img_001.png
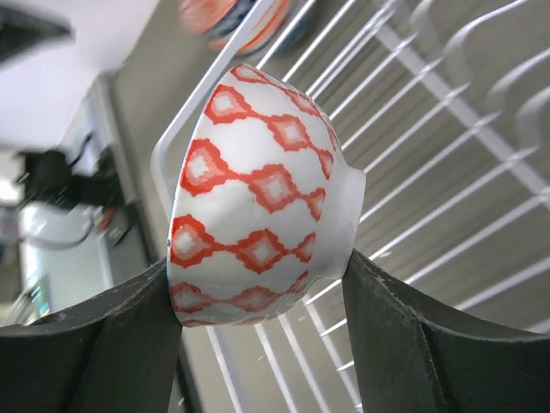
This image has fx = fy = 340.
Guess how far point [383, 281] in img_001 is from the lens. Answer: 10.1 cm
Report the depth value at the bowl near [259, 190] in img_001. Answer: 10.3 cm
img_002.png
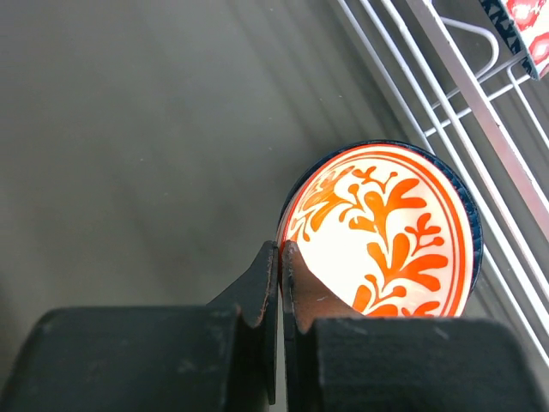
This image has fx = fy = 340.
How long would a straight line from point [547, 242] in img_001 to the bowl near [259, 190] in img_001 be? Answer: 20.5 cm
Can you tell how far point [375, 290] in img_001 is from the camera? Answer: 9.6 cm
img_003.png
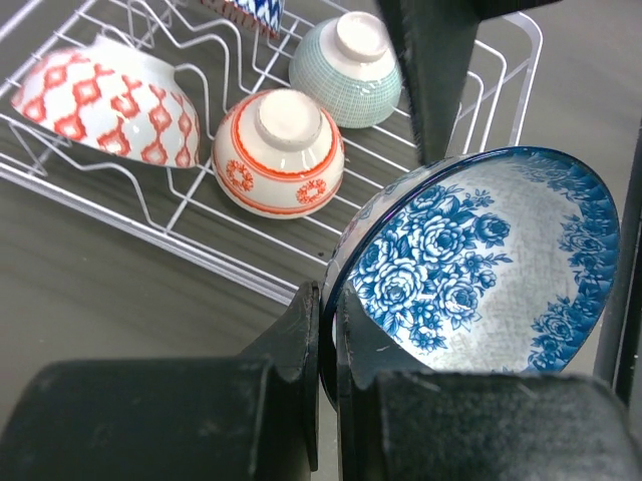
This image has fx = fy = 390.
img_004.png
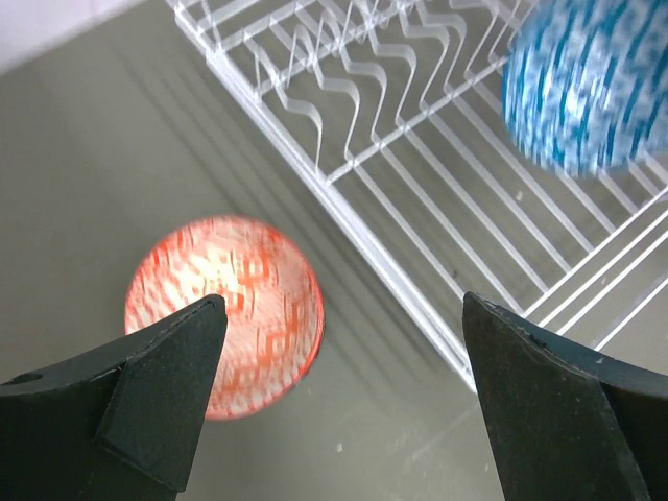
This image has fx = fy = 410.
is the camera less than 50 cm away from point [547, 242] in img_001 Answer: yes
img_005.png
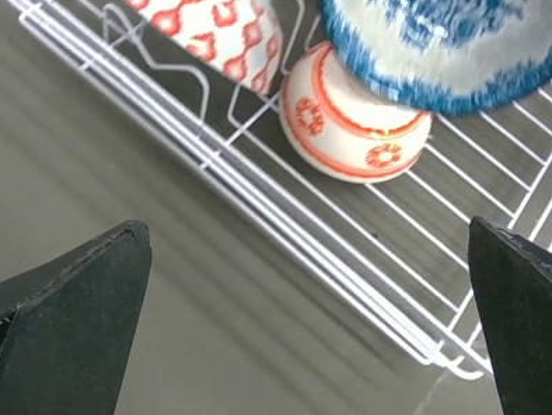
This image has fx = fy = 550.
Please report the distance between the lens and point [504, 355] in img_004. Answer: 10.9 cm
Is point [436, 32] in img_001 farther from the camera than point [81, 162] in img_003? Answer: no
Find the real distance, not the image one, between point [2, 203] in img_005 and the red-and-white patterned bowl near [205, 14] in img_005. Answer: 18.1 cm
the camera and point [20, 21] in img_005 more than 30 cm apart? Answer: yes
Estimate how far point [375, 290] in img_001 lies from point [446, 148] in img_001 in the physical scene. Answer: 19.9 cm
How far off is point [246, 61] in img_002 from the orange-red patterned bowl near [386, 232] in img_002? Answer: 16.2 cm
